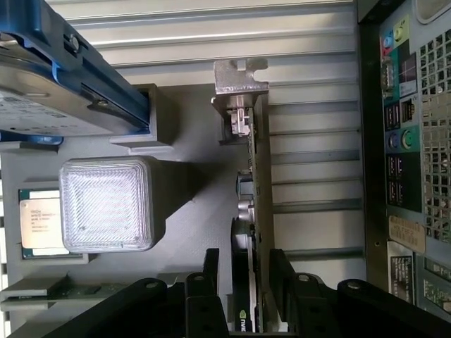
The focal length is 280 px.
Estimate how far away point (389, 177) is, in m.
0.20
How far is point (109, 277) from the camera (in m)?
0.22
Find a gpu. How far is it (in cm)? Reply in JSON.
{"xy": [255, 183], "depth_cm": 14.6}
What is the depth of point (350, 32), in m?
0.22
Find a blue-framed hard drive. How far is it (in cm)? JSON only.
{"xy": [64, 92], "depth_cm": 10.9}
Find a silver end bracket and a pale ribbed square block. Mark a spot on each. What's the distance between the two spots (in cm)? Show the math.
Silver end bracket: pixel (239, 77), depth: about 9.9 cm
Pale ribbed square block: pixel (106, 204), depth: about 8.3 cm
Offset in the image plane: about 5.9 cm
Depth offset = 9.9 - 8.3 = 1.6 cm
Total distance = sqrt(offset in the image plane^2 + depth offset^2) = sqrt(5.9^2 + 1.6^2) = 6.1 cm
